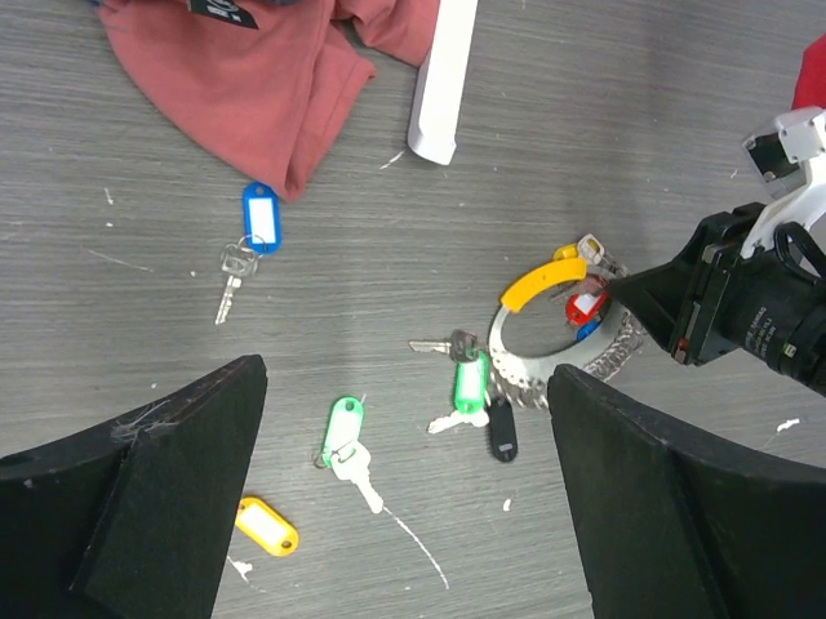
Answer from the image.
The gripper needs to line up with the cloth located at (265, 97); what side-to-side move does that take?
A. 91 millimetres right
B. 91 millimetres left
B.
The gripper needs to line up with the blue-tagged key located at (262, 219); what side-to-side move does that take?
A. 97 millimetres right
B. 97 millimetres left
B.
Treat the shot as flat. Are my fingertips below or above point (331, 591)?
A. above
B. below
A.
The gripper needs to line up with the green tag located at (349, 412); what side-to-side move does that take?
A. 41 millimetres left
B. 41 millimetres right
A.
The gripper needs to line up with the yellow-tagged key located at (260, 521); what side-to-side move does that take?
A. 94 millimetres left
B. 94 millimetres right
A.
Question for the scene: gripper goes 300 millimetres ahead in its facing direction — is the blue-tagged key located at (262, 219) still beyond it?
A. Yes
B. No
B.
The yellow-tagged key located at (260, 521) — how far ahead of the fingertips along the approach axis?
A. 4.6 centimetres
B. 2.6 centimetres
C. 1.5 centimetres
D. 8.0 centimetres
C.
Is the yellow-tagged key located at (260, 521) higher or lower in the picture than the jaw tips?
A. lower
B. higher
A.
